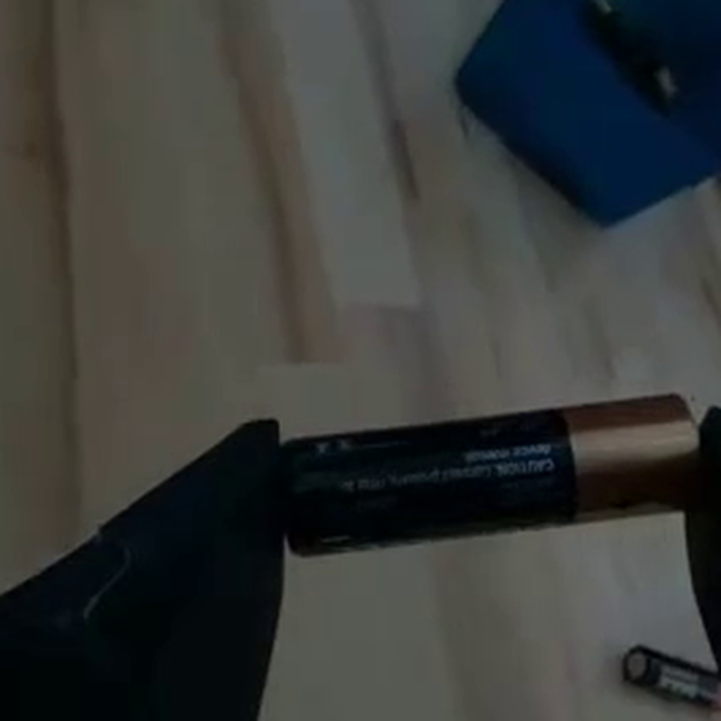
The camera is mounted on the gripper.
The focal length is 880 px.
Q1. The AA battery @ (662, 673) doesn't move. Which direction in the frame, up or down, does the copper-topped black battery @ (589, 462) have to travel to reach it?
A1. Down

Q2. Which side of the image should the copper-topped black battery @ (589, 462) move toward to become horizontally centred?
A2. Left

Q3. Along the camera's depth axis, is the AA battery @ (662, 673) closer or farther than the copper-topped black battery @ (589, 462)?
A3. Farther

